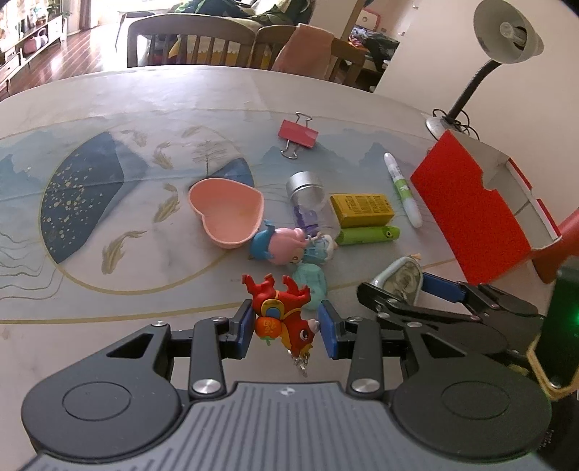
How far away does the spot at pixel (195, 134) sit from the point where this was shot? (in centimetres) 30.3 centimetres or so.
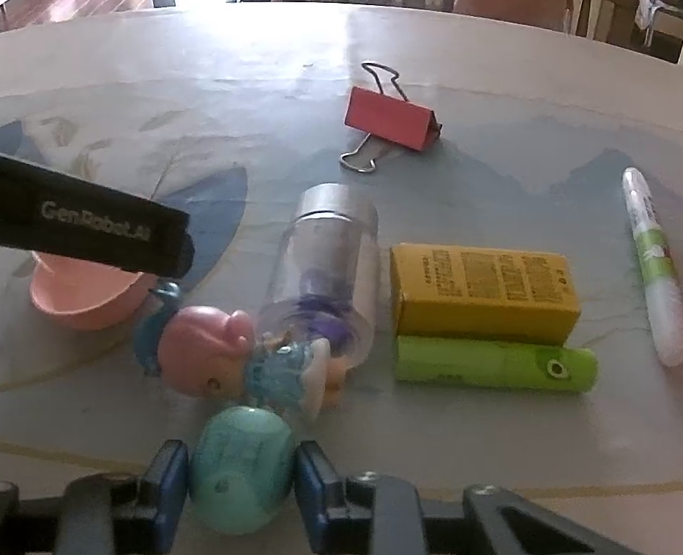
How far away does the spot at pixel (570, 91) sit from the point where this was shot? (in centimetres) 38.4 centimetres or so.
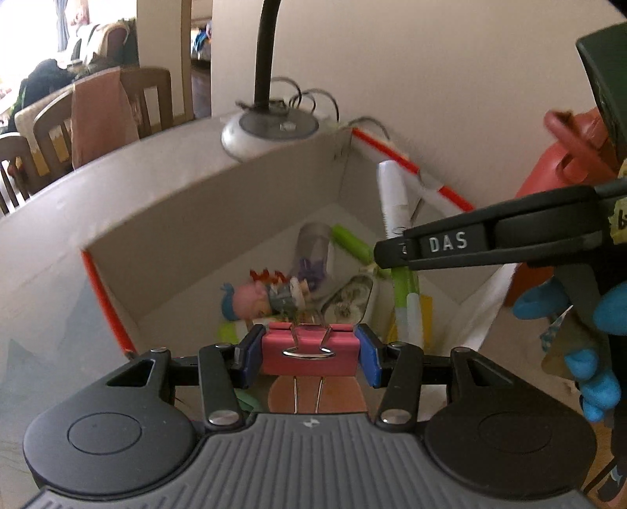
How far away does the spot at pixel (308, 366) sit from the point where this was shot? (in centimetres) 12.2 centimetres or so.
